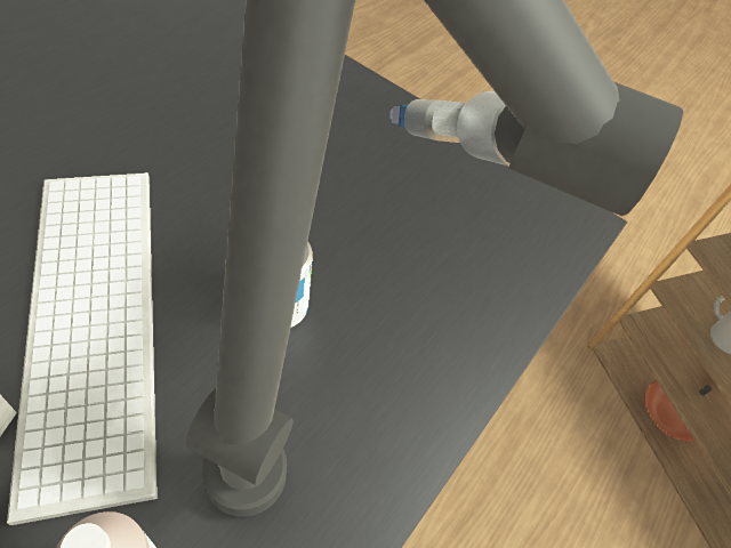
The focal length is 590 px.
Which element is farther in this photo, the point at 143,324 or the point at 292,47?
the point at 143,324

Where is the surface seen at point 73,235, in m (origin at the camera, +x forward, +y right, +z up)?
(0.734, -0.360, 0.047)

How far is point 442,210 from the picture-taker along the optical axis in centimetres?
85.5

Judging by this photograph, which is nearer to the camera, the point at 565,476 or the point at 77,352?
the point at 77,352

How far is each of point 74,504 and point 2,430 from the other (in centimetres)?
11.6

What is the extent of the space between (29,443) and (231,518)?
212mm

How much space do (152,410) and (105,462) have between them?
0.215 feet

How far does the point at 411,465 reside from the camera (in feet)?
2.085

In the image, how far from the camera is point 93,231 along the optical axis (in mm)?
742

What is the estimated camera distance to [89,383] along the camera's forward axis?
2.053 ft

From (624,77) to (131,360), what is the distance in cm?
236.5

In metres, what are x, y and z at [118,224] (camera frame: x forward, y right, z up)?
(0.749, -0.311, 0.063)

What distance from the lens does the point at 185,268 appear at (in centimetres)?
74.3

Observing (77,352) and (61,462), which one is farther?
(77,352)

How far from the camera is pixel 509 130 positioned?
36.4cm

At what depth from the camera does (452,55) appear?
7.699ft

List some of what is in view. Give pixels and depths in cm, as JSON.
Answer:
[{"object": "keyboard", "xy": [88, 354], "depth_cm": 64.7}]

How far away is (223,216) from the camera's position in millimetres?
799
